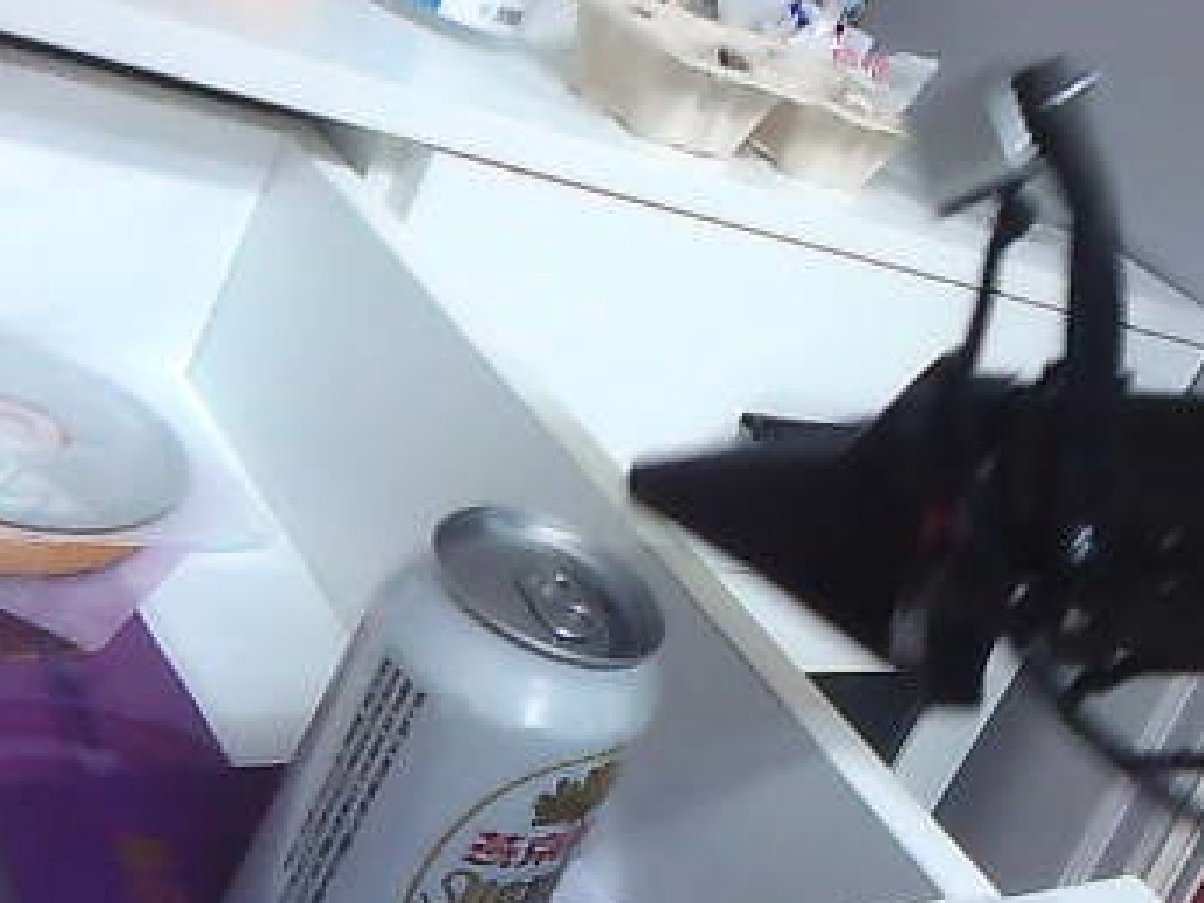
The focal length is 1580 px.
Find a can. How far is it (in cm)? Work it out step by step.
Pixel: (491, 691)
Endpoints: (313, 720), (568, 858)
Apparent size = sqrt((568 - 313)^2 + (858 - 720)^2) = 290 px
Physical size: about 6.6 cm
Depth = focal length * physical size / apparent size = 1580 * 6.6 / 290 = 36.0 cm
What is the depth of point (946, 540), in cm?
32.5
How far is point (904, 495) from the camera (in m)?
0.34
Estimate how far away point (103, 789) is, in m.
0.42
